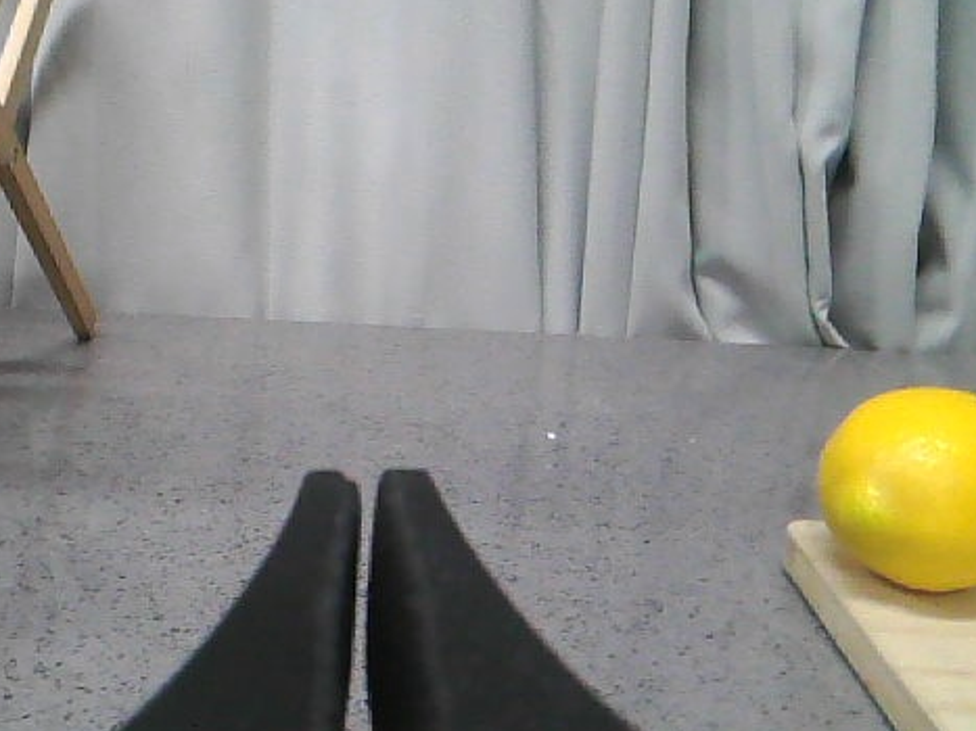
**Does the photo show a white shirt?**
No

